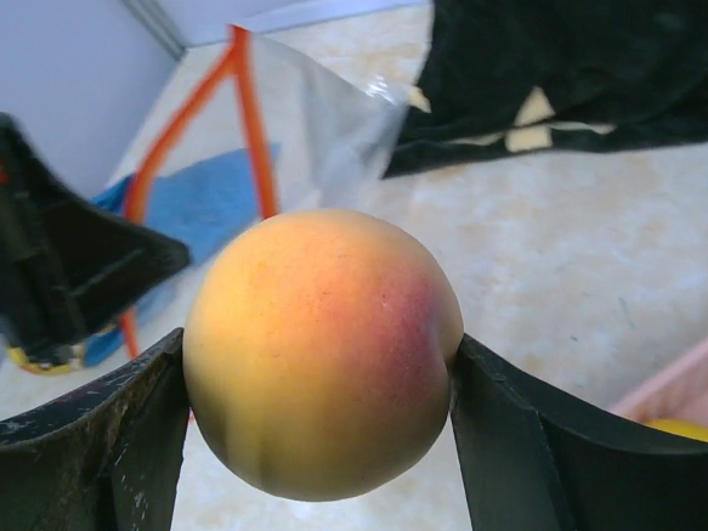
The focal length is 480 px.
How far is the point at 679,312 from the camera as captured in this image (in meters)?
0.322

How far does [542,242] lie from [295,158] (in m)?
0.306

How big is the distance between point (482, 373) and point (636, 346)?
26.5 cm

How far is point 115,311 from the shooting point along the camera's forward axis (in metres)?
0.231

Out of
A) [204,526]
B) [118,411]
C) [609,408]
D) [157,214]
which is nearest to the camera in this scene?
[118,411]

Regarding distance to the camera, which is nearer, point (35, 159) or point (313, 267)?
point (313, 267)

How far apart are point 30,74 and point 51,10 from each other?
0.345 feet

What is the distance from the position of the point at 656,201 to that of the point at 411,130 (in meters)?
0.228

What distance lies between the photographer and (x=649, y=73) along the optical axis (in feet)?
1.116

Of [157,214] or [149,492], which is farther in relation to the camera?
[157,214]

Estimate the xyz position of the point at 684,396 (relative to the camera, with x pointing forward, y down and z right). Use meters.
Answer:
(0.272, 0.075, 0.188)

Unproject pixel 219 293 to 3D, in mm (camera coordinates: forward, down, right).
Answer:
(114, 7, -33)

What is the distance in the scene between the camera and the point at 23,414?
3.19 inches

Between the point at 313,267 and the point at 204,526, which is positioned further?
the point at 204,526

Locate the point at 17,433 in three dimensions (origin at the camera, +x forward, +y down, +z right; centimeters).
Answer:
(7.2, 2.6, -5.3)

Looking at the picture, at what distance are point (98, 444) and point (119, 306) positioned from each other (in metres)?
0.174

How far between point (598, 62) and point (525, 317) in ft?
0.628

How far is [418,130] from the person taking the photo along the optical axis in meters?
0.479

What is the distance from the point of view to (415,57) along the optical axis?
22.10 inches

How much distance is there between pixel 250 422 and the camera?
106mm

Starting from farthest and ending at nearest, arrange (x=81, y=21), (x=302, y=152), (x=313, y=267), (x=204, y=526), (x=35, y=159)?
(x=81, y=21) → (x=302, y=152) → (x=204, y=526) → (x=35, y=159) → (x=313, y=267)

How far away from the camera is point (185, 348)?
0.393ft

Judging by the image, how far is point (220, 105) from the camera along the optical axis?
707 mm
